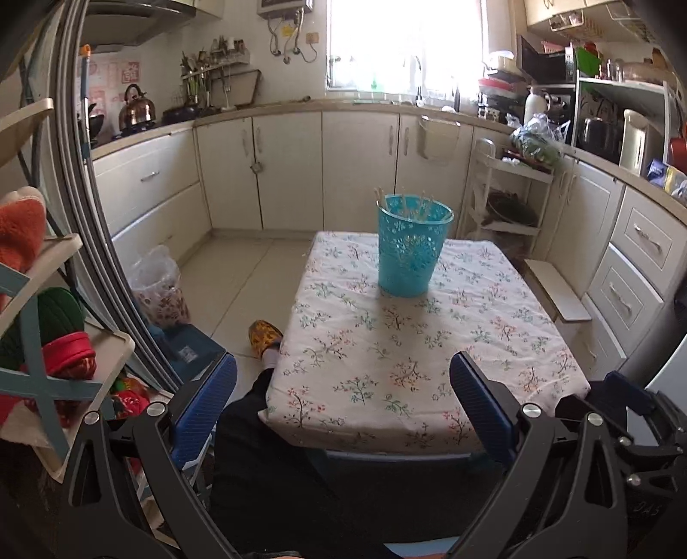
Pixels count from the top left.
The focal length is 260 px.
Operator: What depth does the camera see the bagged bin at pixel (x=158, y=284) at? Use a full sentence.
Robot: Relative to the camera, the bagged bin at pixel (x=158, y=284) sits at a depth of 78.7cm.
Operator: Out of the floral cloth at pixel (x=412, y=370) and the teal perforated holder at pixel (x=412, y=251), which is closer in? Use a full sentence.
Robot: In the depth comparison of the floral cloth at pixel (x=412, y=370) and the teal perforated holder at pixel (x=412, y=251), the closer one is the floral cloth.
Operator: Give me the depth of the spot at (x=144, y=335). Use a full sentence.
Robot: Looking through the camera, the spot at (x=144, y=335) is about 49.8cm away.
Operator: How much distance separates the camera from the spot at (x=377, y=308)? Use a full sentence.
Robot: The distance from the camera to the spot at (x=377, y=308) is 46.0cm.
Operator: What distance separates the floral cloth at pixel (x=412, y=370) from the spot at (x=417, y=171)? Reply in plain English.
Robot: Straight-line distance, the floral cloth at pixel (x=412, y=370) to the spot at (x=417, y=171): 111.2cm.
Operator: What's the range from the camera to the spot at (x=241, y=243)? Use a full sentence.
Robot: From the viewpoint of this photo, the spot at (x=241, y=243) is 153.0cm away.
